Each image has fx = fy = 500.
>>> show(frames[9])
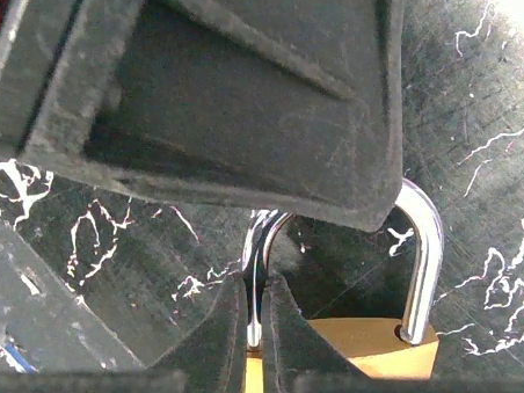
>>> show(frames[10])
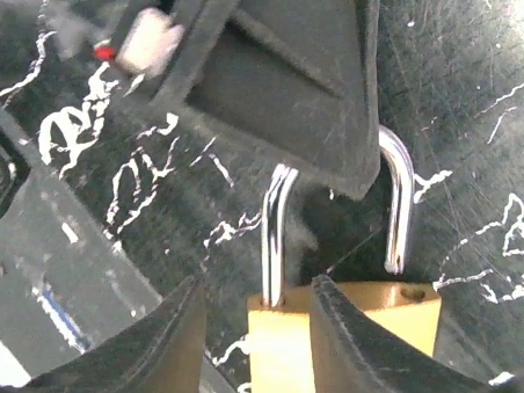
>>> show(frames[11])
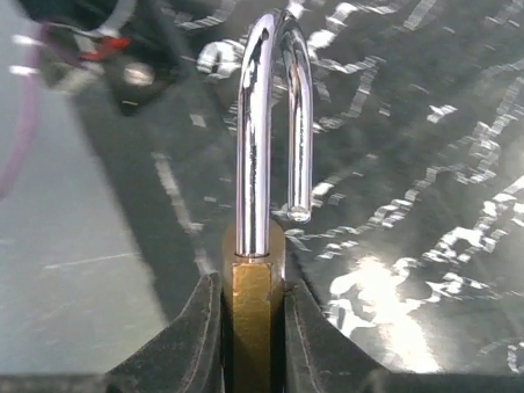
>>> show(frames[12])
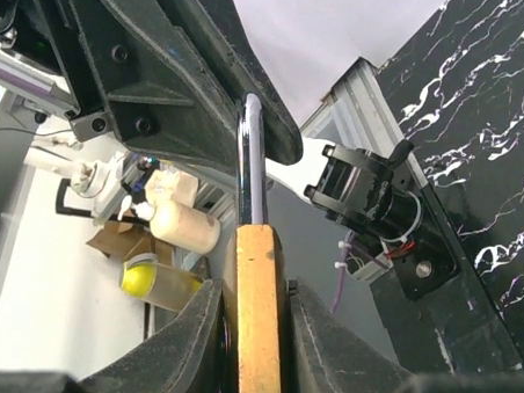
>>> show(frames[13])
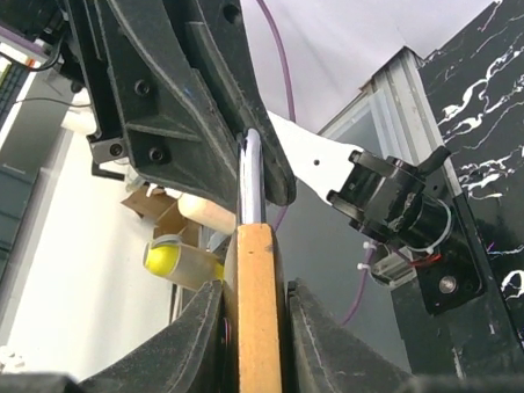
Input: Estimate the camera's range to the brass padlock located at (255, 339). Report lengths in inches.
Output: 4.1 inches
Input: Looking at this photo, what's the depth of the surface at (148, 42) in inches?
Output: 7.4 inches
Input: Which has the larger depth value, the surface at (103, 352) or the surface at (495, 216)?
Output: the surface at (103, 352)
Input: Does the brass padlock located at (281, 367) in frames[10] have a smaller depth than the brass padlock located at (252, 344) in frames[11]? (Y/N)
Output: N
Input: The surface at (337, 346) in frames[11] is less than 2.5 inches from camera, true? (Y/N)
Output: N
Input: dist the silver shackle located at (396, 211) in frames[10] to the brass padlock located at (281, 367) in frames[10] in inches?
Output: 2.7 inches
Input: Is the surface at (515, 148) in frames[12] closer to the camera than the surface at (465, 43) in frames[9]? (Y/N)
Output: N
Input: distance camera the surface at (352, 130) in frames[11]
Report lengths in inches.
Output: 13.8 inches
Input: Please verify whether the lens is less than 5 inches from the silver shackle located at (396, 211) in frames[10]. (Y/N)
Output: N
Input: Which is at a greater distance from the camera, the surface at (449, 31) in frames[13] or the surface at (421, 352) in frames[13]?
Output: the surface at (449, 31) in frames[13]
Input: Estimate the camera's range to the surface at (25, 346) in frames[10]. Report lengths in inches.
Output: 11.6 inches
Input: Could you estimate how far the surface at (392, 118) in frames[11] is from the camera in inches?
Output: 13.4 inches
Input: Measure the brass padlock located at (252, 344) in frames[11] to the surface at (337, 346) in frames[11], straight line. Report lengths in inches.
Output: 1.1 inches
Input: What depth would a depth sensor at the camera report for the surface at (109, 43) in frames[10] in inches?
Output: 3.1 inches
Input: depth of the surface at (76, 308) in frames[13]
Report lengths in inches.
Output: 91.4 inches
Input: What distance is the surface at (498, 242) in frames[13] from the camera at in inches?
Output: 20.2 inches
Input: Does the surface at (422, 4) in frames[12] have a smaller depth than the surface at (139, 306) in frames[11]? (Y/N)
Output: N
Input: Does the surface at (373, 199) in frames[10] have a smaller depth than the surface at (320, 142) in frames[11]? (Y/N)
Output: Y
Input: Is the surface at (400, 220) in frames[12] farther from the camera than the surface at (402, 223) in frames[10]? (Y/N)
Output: Y
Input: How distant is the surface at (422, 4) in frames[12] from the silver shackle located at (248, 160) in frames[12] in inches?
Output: 27.6 inches
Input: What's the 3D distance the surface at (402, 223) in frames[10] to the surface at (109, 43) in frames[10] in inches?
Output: 5.1 inches
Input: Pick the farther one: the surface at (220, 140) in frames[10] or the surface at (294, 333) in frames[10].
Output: the surface at (220, 140) in frames[10]
